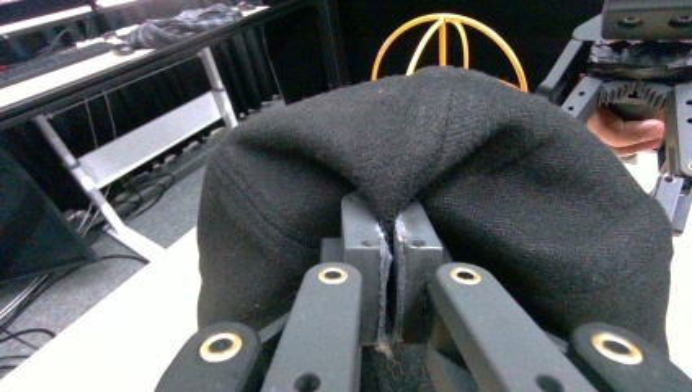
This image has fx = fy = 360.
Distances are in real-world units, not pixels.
Tell me the distance between the point at (310, 221) and the point at (289, 33). They're about 161.5 centimetres apart.
Estimate the camera's range to the point at (144, 142). Maybe 162.4 centimetres.
Which is nearer to us in this shot, the point at (333, 304) or the point at (519, 151)? The point at (333, 304), it seems.
Determine whether the point at (183, 247) or the point at (310, 221) is closer to the camera. The point at (310, 221) is the nearer one.
Distance of the point at (289, 33) from the lens? About 153.0 centimetres.
In the actual world, the point at (333, 304) is how far from the point at (519, 151)? It's about 6.0 centimetres.
Estimate the camera's range to the point at (56, 139). Around 131.5 centimetres.
